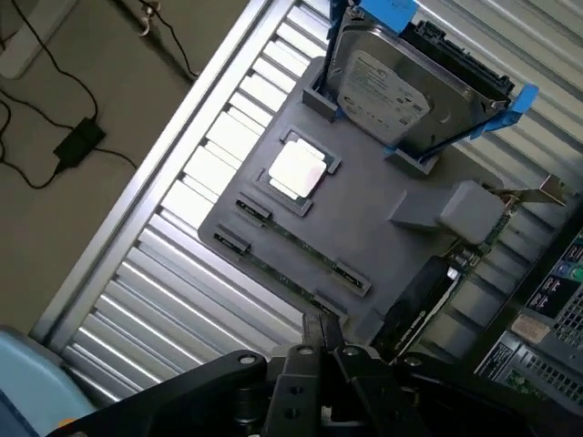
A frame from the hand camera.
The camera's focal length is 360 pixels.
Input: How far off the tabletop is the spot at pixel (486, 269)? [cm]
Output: It's 0.0 centimeters up.
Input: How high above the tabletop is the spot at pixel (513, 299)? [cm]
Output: Its height is 2.1 centimeters.
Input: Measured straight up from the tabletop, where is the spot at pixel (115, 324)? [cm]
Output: Its height is 0.0 centimeters.
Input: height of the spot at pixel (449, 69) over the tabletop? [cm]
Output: It's 15.7 centimeters up.
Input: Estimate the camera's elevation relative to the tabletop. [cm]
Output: The camera is at 34.7 centimeters.
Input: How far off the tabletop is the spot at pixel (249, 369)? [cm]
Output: It's 25.0 centimeters up.
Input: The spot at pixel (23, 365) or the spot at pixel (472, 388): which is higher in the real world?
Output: It's the spot at pixel (472, 388).
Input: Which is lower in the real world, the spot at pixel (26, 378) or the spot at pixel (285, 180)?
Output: The spot at pixel (285, 180) is lower.
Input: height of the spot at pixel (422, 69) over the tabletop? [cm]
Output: Its height is 15.2 centimeters.
